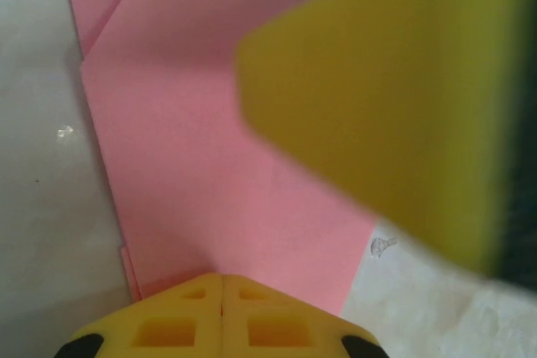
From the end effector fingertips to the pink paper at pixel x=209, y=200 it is 23 millimetres.
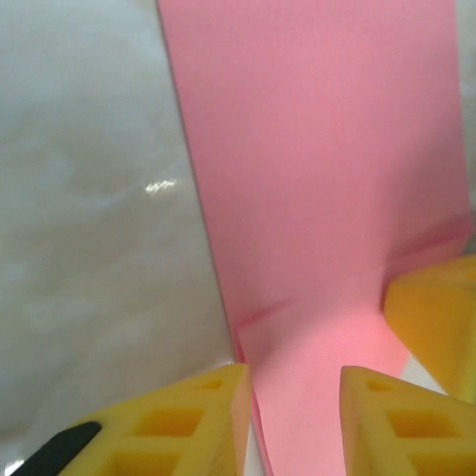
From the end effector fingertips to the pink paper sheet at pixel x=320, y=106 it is 73 millimetres.
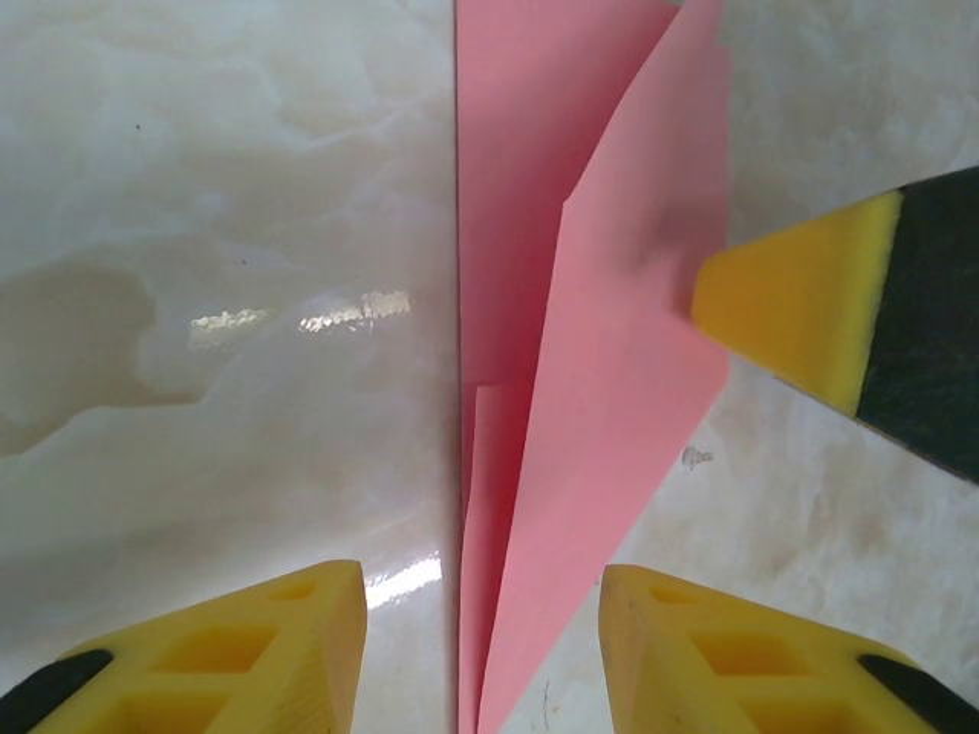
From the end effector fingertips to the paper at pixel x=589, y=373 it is 75 millimetres.
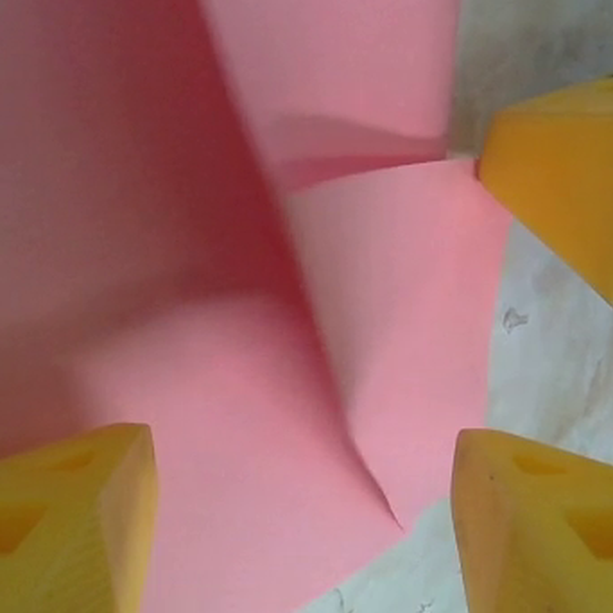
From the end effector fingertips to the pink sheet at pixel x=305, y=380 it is 36 millimetres.
